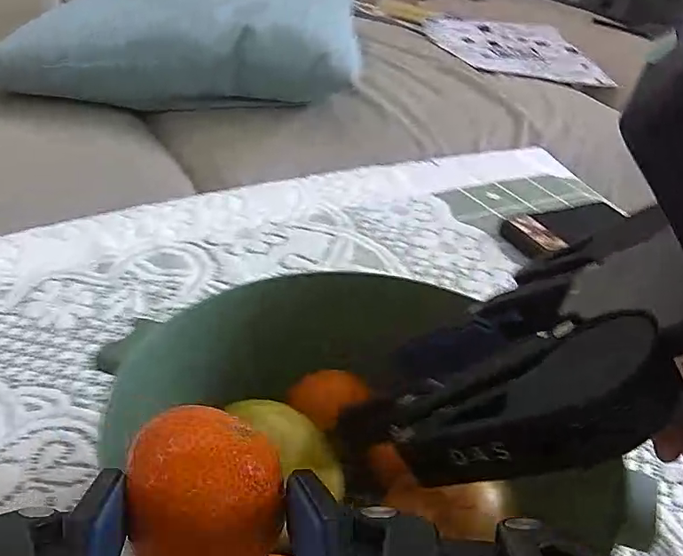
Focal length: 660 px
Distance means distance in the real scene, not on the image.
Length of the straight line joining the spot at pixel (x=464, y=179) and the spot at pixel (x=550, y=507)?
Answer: 43.7 cm.
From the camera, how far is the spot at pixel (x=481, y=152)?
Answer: 75.6 cm.
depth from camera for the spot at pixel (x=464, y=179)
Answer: 63.9 cm.
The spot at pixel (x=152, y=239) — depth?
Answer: 48.1 cm.
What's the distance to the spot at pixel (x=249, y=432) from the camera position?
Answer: 14.7 cm.
